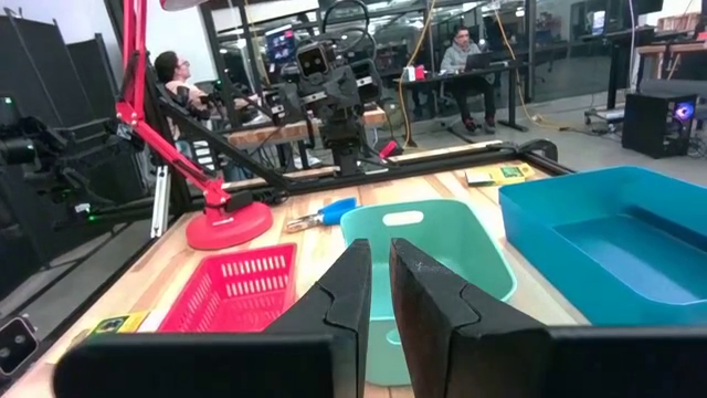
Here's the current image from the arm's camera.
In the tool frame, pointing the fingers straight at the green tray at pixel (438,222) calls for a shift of 8.9cm to the right and 11.8cm down.
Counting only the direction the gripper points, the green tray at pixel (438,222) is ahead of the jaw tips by 28.7cm.
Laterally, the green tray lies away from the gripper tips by 8.9cm to the right.
